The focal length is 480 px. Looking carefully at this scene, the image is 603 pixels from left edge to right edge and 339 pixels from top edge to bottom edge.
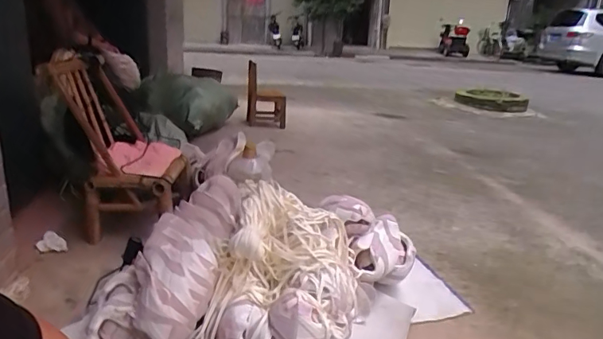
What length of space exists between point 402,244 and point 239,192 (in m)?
0.53

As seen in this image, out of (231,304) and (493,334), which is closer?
(231,304)

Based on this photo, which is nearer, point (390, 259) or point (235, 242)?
point (235, 242)

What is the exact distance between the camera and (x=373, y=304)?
132.1cm

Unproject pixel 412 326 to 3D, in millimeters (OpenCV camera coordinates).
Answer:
(309, 437, 1324)

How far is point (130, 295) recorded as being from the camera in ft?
3.67

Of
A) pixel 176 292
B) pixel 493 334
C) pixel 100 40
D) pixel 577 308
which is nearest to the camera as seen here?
pixel 176 292

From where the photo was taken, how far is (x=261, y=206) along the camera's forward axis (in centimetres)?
120.9

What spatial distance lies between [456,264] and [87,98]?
4.507 feet

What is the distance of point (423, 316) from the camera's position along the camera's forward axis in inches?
54.31

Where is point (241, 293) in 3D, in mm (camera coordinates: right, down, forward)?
(-143, 295, 1136)

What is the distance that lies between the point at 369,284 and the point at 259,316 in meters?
0.38

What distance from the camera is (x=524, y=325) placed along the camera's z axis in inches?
54.09

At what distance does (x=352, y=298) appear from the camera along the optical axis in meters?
1.18

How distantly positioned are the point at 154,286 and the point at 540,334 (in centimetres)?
105.9

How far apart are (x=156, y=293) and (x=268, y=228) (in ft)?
1.02

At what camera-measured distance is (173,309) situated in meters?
1.03

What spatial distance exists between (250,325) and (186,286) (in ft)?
0.56

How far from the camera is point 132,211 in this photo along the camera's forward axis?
1.53m

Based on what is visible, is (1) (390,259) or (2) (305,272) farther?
(1) (390,259)

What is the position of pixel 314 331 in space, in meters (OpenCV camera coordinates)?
(0.028, 0.345, 1.015)

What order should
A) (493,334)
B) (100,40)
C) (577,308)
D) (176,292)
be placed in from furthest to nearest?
(100,40) > (577,308) > (493,334) > (176,292)

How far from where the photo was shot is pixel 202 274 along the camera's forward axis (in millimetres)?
1096
